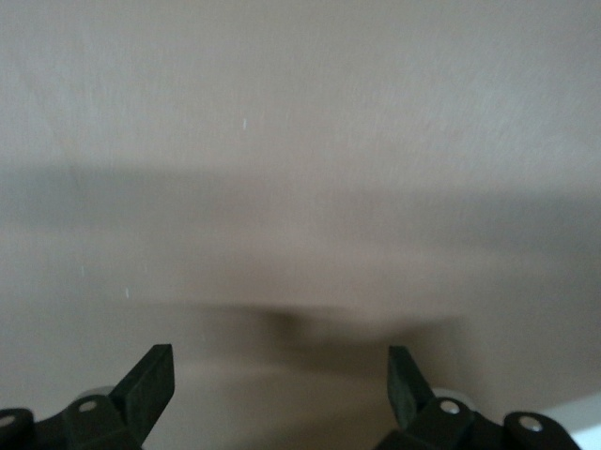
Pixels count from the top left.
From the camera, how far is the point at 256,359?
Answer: 20.5 cm
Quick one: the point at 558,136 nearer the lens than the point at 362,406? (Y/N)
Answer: Y
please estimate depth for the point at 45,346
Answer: 20.0 cm
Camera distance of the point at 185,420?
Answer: 21.2 cm
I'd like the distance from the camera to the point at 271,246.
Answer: 19.2 cm
